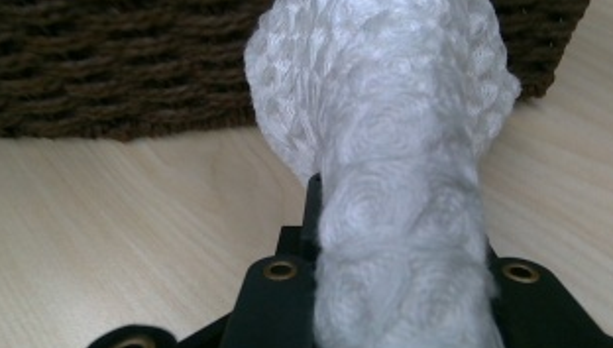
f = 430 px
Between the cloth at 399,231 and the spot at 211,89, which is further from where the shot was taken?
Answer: The farther one is the spot at 211,89.
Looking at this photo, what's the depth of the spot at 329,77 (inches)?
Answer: Its depth is about 3.5in.
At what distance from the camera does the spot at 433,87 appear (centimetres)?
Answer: Estimated at 7.7cm.
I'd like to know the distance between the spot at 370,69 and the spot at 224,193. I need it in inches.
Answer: Looks like 4.3in.
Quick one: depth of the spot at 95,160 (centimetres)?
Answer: I'd estimate 19.1cm.
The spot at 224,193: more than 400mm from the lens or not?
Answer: no
